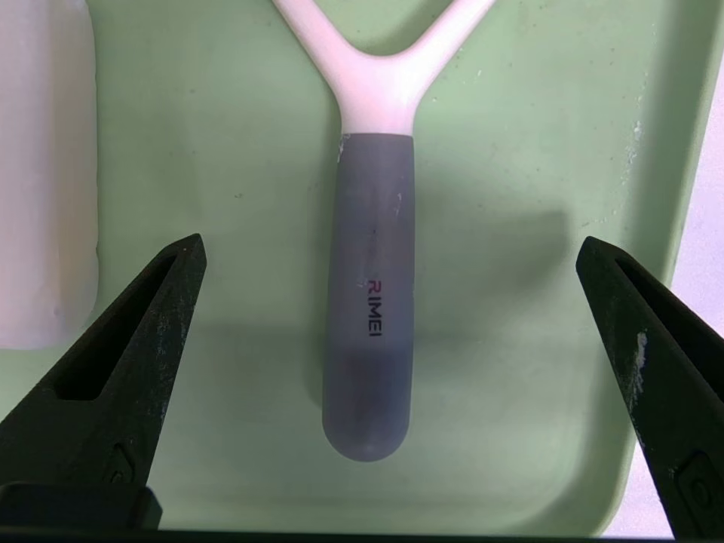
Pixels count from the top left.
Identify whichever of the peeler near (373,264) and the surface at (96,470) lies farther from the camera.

The peeler near (373,264)

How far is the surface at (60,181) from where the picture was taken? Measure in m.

About 0.106 m

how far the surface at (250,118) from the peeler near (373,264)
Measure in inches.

About 2.0 in

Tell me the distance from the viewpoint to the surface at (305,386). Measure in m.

About 0.144 m

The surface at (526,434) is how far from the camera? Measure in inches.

About 5.9 in

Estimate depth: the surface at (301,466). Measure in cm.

About 15.1 cm

